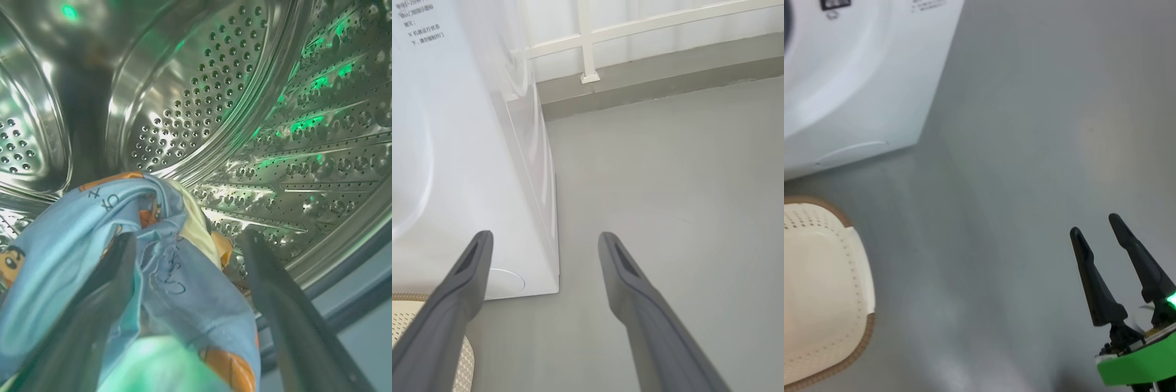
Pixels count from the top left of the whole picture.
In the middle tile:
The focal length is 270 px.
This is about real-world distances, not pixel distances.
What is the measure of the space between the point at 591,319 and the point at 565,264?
0.113 m

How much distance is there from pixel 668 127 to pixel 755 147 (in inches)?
8.09

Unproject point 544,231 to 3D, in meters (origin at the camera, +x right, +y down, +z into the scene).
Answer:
(-0.059, 0.051, 0.372)

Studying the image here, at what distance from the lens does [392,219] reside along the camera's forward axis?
32.6 cm

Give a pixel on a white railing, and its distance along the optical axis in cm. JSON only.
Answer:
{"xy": [586, 40], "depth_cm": 86.4}

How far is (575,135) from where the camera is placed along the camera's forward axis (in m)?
0.823

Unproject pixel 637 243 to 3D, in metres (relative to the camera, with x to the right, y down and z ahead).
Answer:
(0.093, 0.091, 0.536)

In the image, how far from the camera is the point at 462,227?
327 mm

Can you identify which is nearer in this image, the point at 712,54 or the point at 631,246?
the point at 631,246

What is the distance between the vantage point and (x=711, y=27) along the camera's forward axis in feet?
3.206

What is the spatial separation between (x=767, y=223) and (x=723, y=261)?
0.121 metres

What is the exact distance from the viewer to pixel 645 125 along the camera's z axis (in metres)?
0.811

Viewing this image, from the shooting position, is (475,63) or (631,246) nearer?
(475,63)

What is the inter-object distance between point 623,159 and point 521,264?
0.424 m

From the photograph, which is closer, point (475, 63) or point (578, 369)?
point (475, 63)

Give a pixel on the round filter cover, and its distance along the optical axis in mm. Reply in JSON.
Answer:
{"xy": [504, 283], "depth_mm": 428}

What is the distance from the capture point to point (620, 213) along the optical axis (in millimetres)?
592

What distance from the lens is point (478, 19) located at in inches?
8.34

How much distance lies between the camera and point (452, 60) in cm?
19.8
